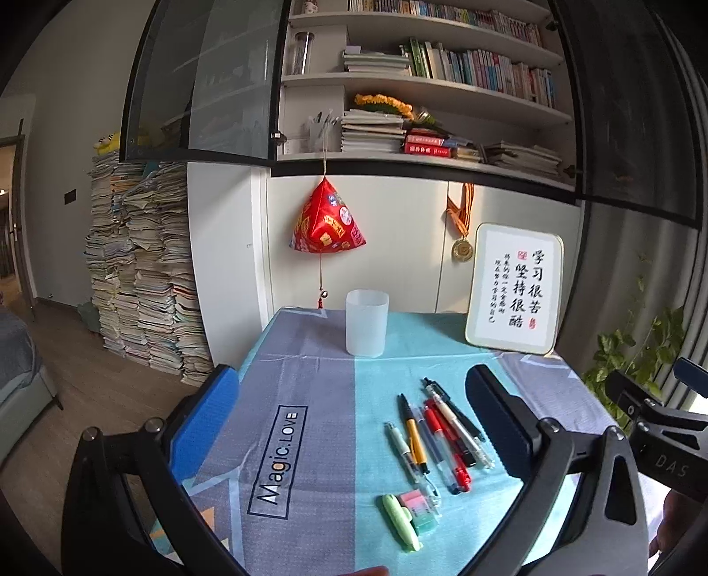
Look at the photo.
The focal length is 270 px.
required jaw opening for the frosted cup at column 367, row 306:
6.4 centimetres
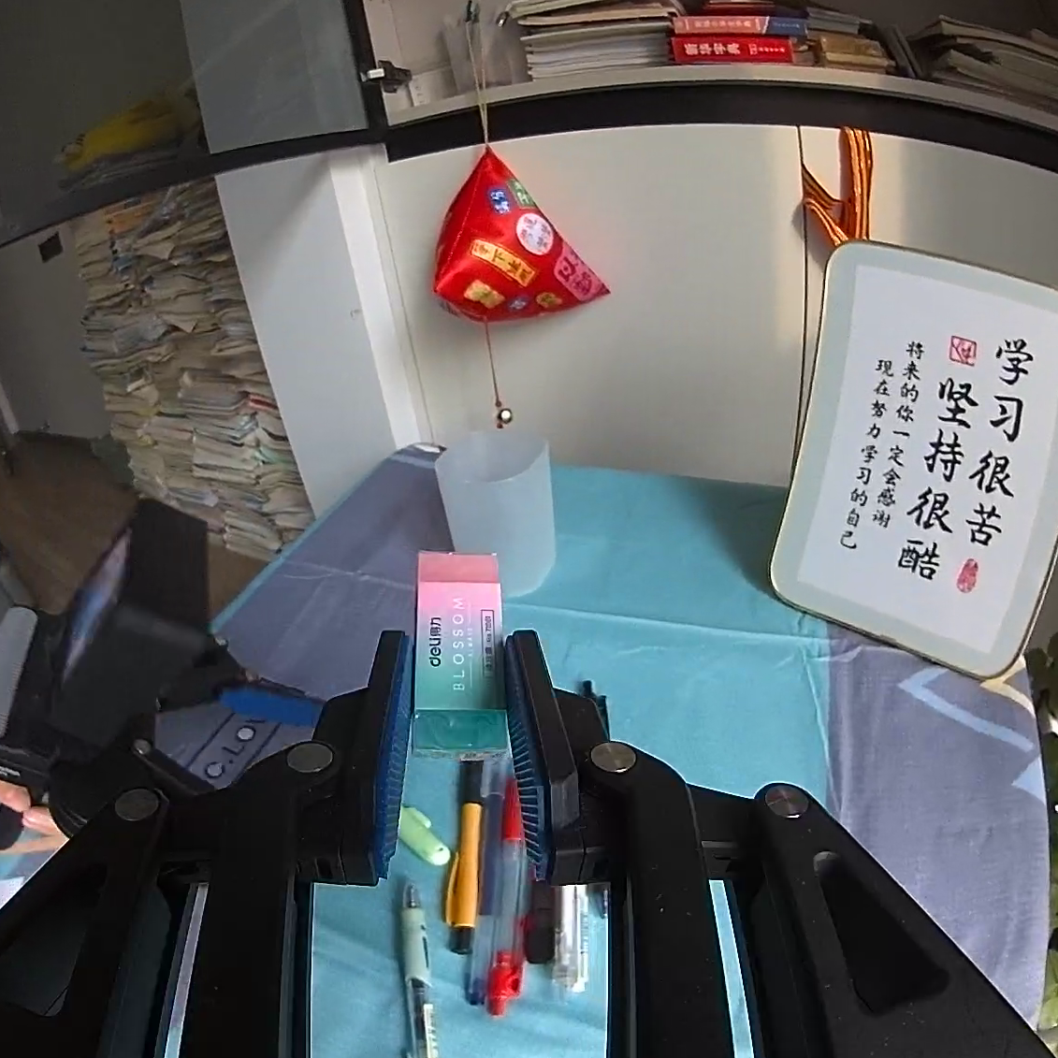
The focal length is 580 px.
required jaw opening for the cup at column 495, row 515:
6.9 centimetres
